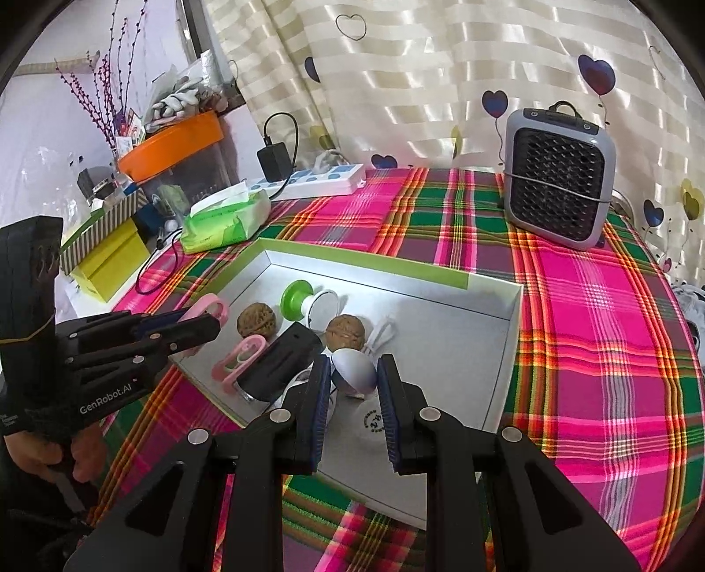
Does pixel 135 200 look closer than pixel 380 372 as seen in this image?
No

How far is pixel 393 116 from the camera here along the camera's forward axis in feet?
1.171

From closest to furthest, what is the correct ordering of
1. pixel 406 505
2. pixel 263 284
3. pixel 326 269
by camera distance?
pixel 406 505 → pixel 326 269 → pixel 263 284

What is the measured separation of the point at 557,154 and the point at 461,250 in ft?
0.450

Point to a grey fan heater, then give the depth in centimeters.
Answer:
(557, 180), 17.8 centimeters

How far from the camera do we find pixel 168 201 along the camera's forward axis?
1.497 ft

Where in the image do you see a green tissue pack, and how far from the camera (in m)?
(224,217), 0.336 m

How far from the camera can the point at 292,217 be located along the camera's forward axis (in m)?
0.360

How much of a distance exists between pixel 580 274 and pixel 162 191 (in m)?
0.702

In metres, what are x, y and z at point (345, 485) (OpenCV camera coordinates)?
(-0.003, 0.101, 0.118)

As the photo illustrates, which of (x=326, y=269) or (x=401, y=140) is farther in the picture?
(x=401, y=140)

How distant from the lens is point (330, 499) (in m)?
0.115

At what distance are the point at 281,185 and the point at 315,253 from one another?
252 millimetres

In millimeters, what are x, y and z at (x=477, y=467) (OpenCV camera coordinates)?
(38, 51, 62)

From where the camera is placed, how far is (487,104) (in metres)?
0.275

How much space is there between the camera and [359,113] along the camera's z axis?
0.368 metres

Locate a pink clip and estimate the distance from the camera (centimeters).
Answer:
(210, 308), 16.7 centimeters

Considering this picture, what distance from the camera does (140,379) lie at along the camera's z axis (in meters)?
0.099

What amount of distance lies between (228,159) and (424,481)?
0.688m

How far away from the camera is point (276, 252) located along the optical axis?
26.1cm
